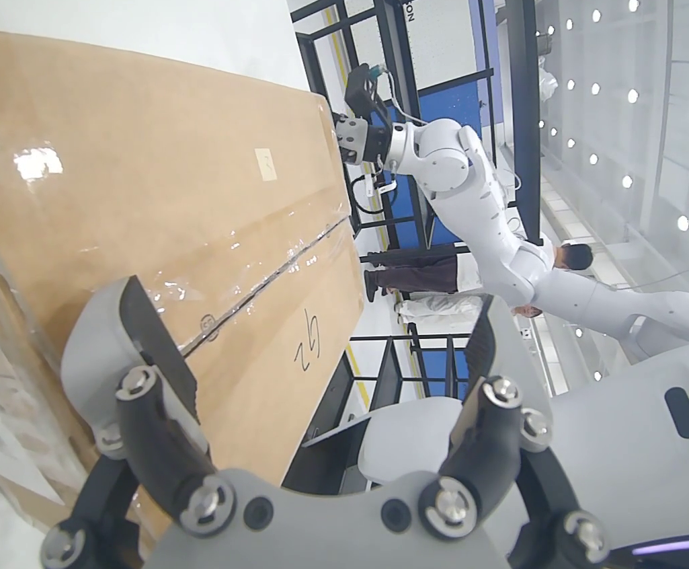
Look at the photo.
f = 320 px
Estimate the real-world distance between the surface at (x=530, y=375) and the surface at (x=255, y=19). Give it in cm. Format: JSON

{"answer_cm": 63.6}

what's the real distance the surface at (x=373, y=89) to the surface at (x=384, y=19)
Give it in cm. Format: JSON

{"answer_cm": 56.6}

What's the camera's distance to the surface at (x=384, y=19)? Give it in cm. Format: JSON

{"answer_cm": 80.4}

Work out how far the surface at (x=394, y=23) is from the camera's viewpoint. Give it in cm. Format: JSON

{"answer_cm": 94.1}

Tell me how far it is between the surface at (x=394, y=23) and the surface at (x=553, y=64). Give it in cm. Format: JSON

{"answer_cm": 570.5}

